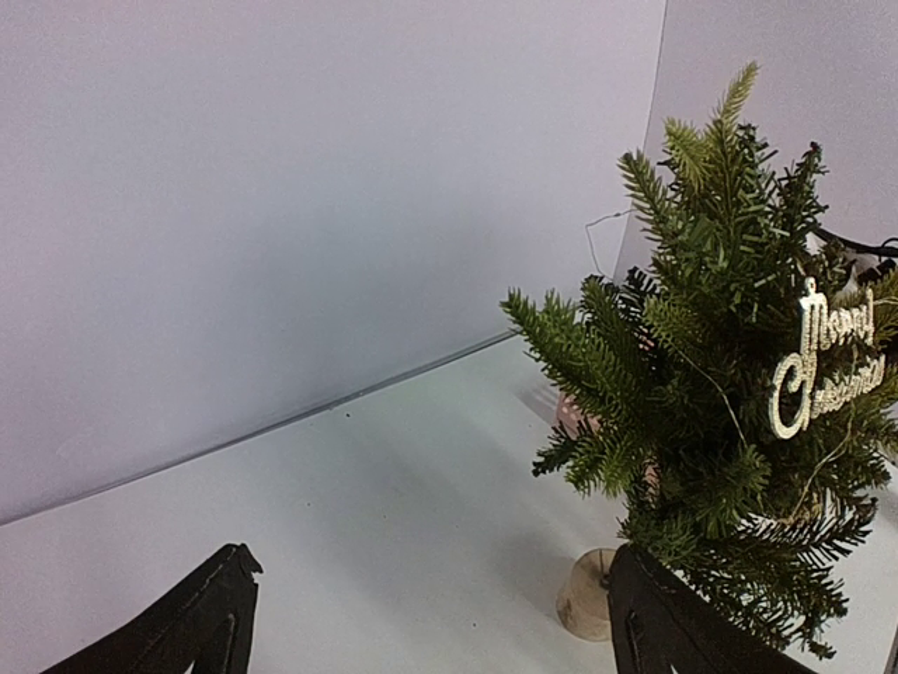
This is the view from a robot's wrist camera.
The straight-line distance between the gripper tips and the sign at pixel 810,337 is 166mm.
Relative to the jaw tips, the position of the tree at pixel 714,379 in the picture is higher.
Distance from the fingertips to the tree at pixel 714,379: 133mm.
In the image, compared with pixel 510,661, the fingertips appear higher.
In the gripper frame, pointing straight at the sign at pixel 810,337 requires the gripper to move up.
